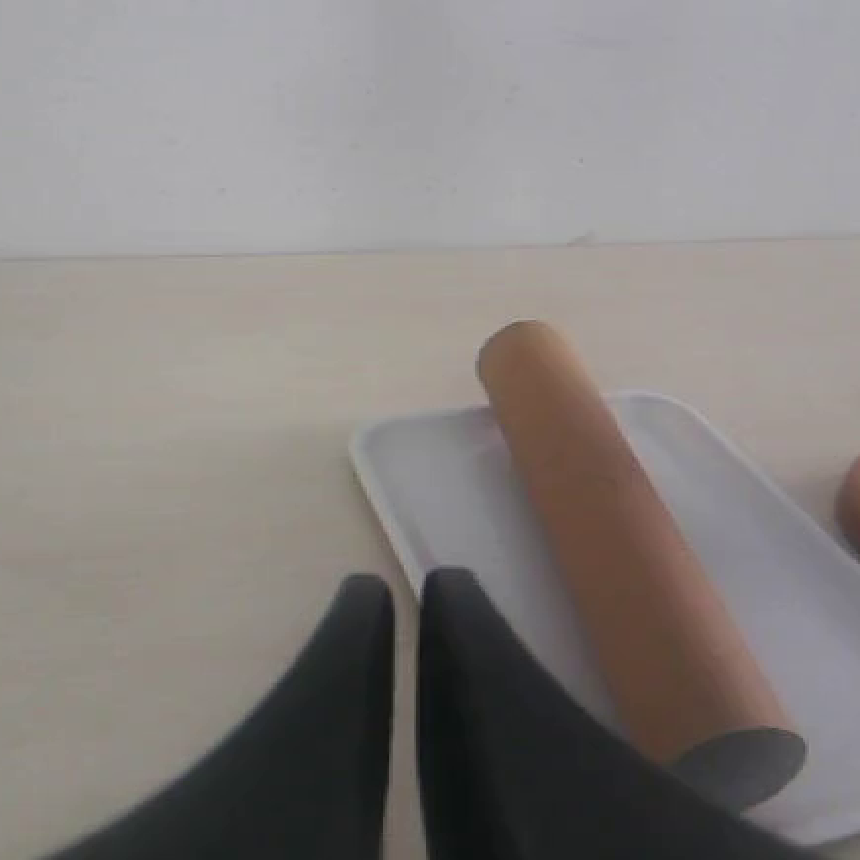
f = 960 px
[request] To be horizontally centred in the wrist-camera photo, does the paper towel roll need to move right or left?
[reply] left
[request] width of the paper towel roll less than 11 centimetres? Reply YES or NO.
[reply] YES
